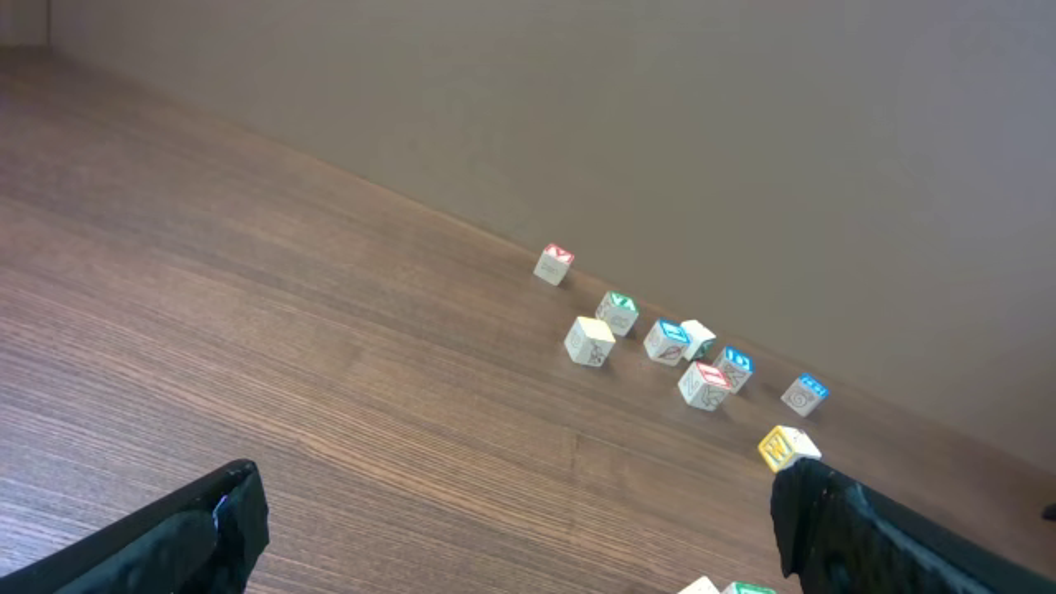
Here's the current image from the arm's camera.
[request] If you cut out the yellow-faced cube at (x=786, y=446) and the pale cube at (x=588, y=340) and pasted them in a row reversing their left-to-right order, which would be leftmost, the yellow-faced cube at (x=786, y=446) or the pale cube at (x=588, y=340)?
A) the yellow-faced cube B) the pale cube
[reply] A
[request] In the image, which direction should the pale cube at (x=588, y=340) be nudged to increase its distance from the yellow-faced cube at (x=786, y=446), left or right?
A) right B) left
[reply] B
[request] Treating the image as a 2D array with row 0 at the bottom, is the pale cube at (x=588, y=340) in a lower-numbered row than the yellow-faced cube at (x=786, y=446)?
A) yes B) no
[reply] B
